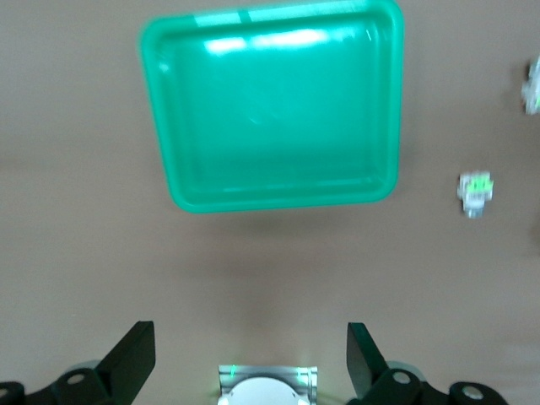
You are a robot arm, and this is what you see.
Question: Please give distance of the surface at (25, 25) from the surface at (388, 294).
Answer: My estimate is 68.4cm.

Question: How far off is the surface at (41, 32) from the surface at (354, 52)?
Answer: Approximately 42.5cm.

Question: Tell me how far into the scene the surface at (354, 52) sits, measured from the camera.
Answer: 43.4cm or so.

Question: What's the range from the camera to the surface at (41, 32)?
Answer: Depth: 44.2cm.

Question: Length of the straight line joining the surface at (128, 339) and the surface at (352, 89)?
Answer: About 42.1cm, straight-line.

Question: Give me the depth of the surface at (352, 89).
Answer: About 45.1cm.

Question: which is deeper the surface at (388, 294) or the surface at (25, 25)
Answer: The surface at (388, 294) is the farther one.

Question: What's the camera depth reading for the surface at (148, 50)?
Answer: 41.2cm, roughly.

